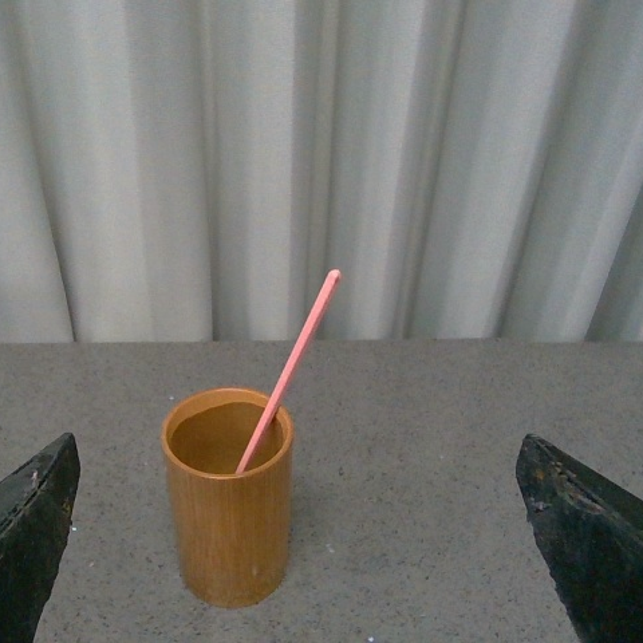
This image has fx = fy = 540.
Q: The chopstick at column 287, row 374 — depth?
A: 33.0 centimetres
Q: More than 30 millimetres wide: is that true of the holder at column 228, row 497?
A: yes
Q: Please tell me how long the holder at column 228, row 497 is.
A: 14.6 centimetres
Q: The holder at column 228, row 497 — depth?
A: 30.5 centimetres
